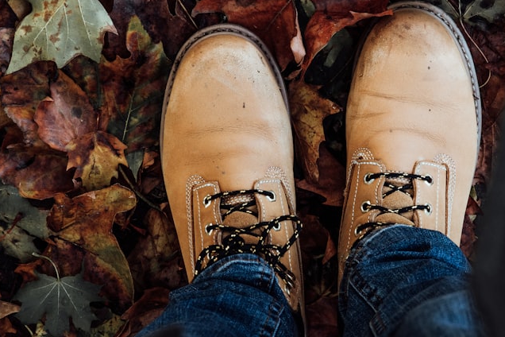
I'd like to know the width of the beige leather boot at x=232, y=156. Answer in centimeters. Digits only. 11.5
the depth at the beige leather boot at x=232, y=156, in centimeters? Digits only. 55.6
